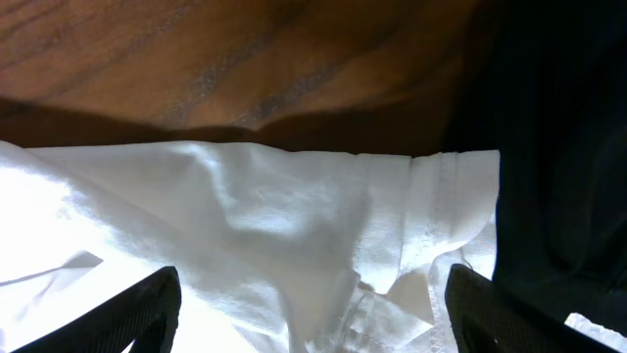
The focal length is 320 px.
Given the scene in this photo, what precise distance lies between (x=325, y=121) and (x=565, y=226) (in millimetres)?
105

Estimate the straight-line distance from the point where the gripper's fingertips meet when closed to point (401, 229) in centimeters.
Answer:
4.7

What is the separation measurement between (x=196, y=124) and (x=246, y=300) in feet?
0.262

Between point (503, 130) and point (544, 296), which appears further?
point (544, 296)

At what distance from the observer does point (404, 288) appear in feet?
0.434

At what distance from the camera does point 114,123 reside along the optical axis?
14.5cm

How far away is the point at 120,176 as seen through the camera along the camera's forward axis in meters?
0.142

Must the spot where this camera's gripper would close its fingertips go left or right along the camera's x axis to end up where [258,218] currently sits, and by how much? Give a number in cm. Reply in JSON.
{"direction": "left", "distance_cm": 2.2}

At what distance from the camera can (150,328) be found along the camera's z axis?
8.1 cm

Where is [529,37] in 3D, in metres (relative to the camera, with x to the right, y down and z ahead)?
(0.076, -0.048, 0.109)

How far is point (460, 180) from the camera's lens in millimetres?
117

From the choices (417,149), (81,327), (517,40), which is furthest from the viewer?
(417,149)

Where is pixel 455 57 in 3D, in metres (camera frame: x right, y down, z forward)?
(0.056, -0.045, 0.122)

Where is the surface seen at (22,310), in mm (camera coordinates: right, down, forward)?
(-166, 78, 181)

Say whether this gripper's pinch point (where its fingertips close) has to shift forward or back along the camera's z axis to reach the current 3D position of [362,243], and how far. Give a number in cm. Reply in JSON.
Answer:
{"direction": "forward", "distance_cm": 3.2}

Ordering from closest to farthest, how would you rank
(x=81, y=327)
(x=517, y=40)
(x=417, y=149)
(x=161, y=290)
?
(x=81, y=327) → (x=161, y=290) → (x=517, y=40) → (x=417, y=149)

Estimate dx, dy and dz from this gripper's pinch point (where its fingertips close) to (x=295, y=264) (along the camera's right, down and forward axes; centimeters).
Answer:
(-0.6, 0.3, 4.1)

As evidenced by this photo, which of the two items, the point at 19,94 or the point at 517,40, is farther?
the point at 19,94

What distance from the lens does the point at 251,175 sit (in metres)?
0.134

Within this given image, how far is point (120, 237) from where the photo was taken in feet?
0.457

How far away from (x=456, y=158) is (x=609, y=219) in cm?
6.7

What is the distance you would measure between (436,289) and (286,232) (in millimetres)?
66

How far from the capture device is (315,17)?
12.2 cm

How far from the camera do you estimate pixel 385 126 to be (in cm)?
13.3

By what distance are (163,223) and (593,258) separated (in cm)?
18.6

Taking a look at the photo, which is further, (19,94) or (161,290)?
(19,94)

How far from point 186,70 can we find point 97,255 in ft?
0.315
